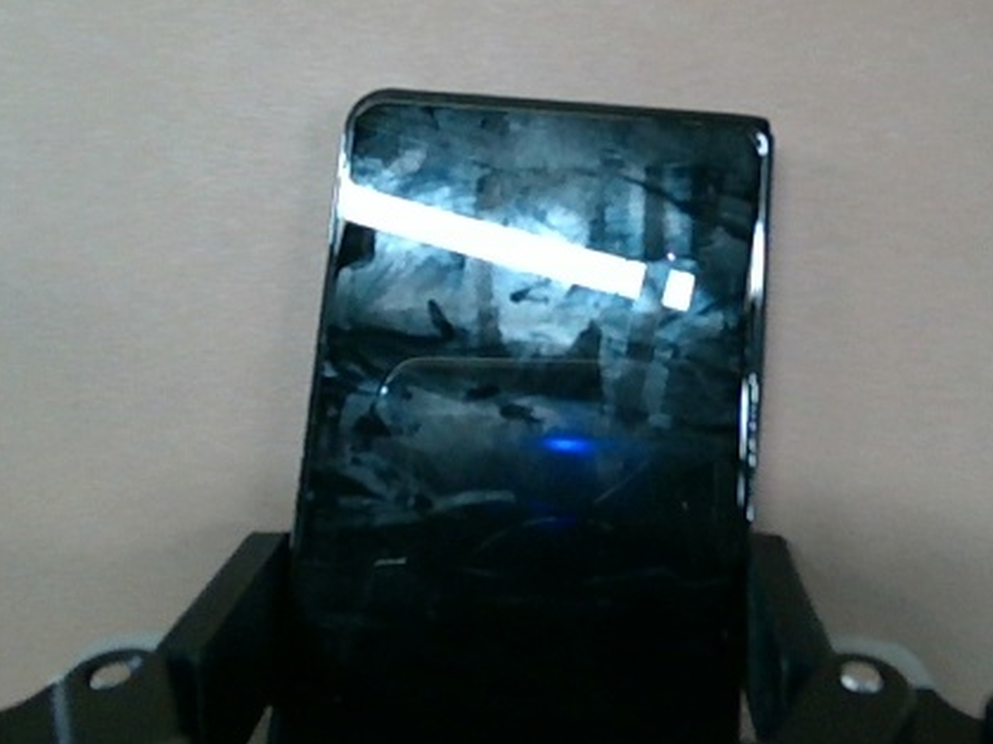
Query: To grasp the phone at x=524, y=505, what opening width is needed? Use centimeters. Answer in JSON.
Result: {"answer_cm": 7.0}
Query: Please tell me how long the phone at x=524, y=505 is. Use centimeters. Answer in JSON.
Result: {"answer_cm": 10.0}
